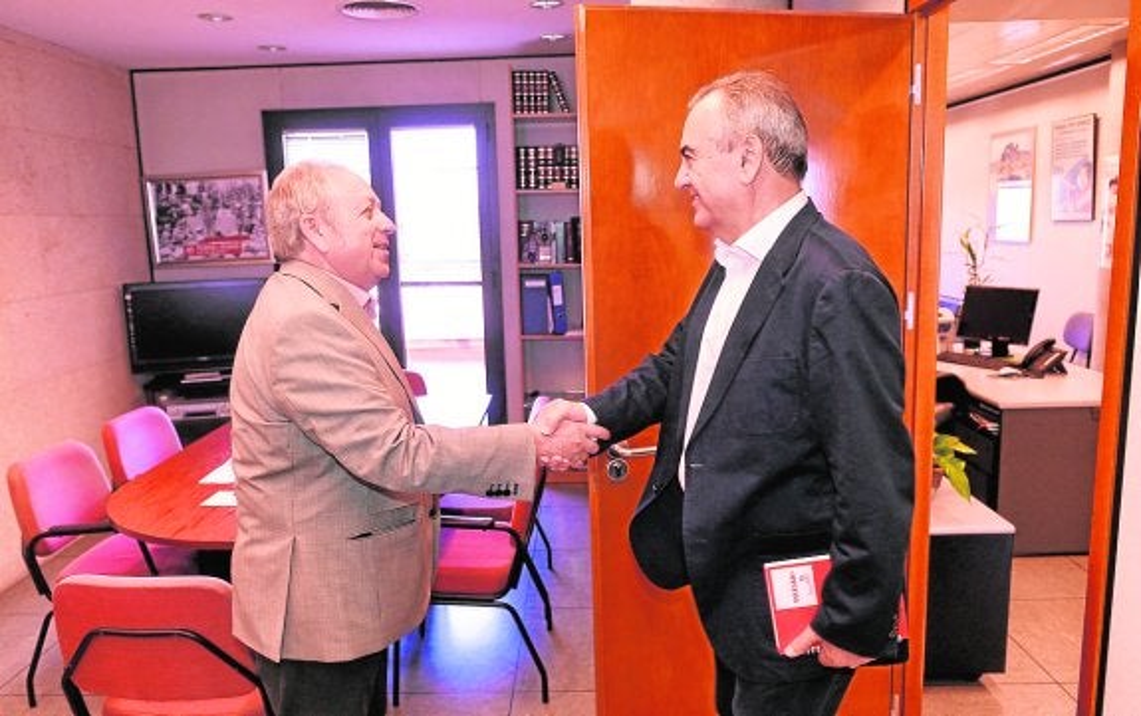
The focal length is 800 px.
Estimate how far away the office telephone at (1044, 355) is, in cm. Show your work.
Edges: (1016, 367), (1063, 367)
Real size across the view: about 25.9 cm
Size in pixels = 1063 - 1016 = 47 px
Depth = focal length * real size / size in pixels = 800 * 25.9 / 47 = 440.9 cm
